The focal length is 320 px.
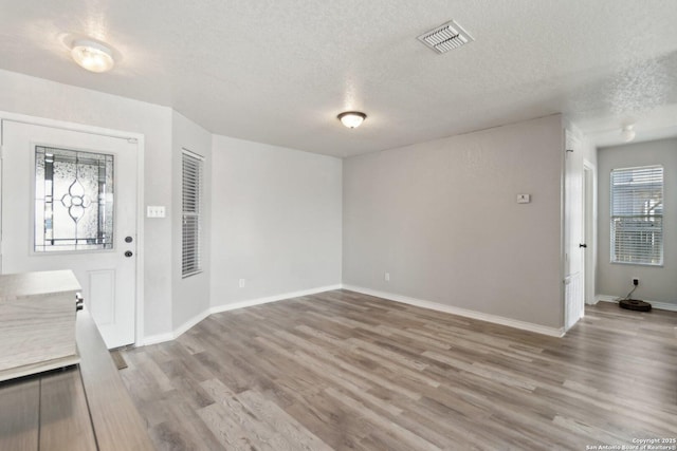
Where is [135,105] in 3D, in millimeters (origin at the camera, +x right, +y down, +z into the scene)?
(-2123, -1264, 3363)

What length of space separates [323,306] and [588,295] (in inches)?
172

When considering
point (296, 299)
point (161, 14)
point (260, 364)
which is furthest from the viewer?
point (296, 299)

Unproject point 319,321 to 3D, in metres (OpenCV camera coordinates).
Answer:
(-0.25, 1.28, 4.27)

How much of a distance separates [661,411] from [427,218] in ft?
10.5

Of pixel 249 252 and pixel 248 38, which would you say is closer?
pixel 248 38

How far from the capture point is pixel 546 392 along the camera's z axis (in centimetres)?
250

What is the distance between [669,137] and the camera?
4863 millimetres

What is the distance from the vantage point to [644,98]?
3.30m

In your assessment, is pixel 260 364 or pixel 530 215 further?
pixel 530 215

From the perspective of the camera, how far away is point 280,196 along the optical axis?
5.43m

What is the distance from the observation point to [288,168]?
218 inches

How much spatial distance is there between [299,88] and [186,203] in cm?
215

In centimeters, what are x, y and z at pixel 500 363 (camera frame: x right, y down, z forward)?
(152, 130, 300)

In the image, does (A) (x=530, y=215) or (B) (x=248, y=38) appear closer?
(B) (x=248, y=38)

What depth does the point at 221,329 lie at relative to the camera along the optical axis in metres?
3.93

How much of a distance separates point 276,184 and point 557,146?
394cm

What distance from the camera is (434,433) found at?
2.02 meters

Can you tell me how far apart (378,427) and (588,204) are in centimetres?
518

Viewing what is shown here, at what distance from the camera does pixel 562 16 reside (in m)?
1.99

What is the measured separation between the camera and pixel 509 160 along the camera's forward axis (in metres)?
4.11

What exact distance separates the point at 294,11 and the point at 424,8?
784 millimetres

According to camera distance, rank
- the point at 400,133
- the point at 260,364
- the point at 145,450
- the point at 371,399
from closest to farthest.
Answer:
the point at 145,450 < the point at 371,399 < the point at 260,364 < the point at 400,133
